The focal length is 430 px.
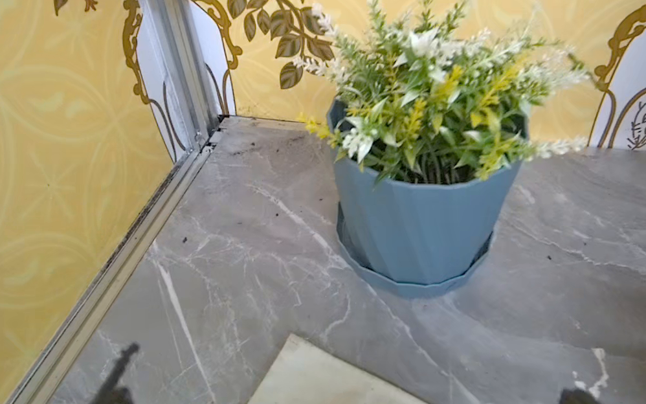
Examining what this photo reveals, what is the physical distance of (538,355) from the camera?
0.303 metres

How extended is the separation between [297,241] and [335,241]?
34 millimetres

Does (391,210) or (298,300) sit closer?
(391,210)

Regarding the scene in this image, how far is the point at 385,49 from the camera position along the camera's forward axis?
0.239 metres

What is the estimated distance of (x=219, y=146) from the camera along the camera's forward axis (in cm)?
49.9

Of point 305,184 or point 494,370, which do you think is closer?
point 494,370

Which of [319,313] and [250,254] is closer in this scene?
[319,313]

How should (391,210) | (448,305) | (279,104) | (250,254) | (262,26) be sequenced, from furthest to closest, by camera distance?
(279,104) → (262,26) → (250,254) → (448,305) → (391,210)

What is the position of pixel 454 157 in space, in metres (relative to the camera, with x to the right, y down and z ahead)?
(0.076, -0.025, 0.246)

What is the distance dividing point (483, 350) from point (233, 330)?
0.182 m

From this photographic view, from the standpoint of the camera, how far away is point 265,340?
0.330 meters

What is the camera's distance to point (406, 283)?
329 millimetres

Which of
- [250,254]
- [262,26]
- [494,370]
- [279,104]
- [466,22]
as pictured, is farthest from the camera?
[279,104]

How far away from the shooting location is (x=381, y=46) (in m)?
0.243

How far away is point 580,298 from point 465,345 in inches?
3.93

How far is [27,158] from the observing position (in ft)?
1.147

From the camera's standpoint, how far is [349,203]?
0.972 feet

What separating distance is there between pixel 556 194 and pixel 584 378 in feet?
0.563

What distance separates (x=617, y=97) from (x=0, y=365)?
23.66 inches

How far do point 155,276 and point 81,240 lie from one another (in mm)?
92

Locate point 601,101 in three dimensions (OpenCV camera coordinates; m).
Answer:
(0.296, -0.100, 0.444)

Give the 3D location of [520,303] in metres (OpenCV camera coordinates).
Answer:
(0.151, 0.071, 0.332)

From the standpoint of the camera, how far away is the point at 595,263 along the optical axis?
351 millimetres
